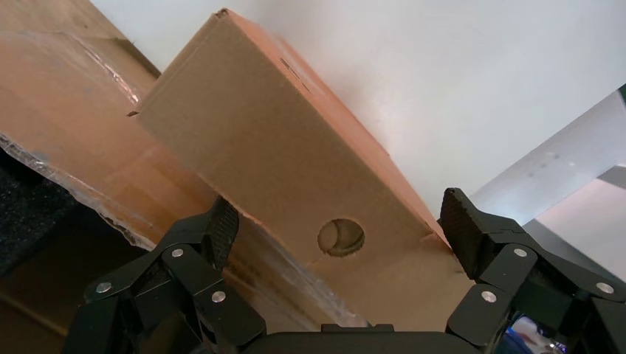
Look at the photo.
- How far is the spot at pixel (373, 198) from where the picture was taken? Answer in a sentence.
- That's 12.4 cm.
- Estimate depth: the spot at pixel (344, 290). Answer in a sentence.
- It's 14.4 cm away.
- What's the depth of the spot at pixel (316, 60) in this frame? Tell me briefly.
- Roughly 27.1 cm.
- I'd like the distance from the camera to the spot at pixel (324, 64). Answer in a sentence.
- Its depth is about 27.2 cm.
- Need depth of the spot at pixel (503, 234) from the camera. Tell me briefly.
- 11.6 cm.
- Can you tell how far the spot at pixel (311, 116) is from the camera? Tell me briefly.
- Roughly 10.9 cm from the viewpoint.
